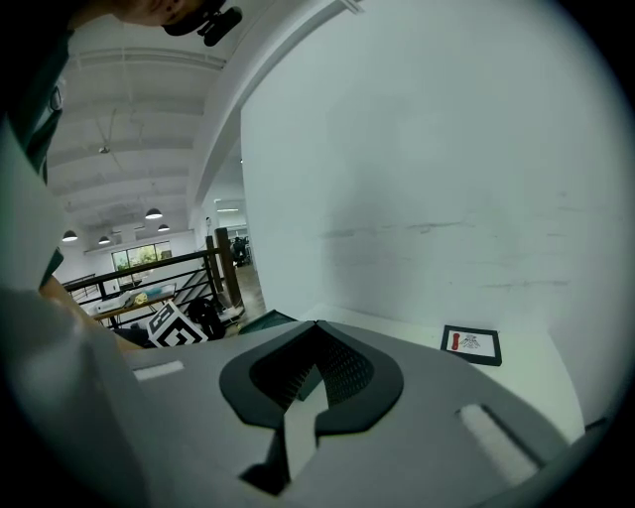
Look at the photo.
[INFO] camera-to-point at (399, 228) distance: 37.6 cm.
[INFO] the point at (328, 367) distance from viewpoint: 8.6 cm.
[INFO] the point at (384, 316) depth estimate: 44.8 cm.
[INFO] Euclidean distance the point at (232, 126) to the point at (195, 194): 216.3 cm.
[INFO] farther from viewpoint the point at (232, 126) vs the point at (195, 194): The point at (195, 194).
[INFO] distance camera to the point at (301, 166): 55.1 cm.
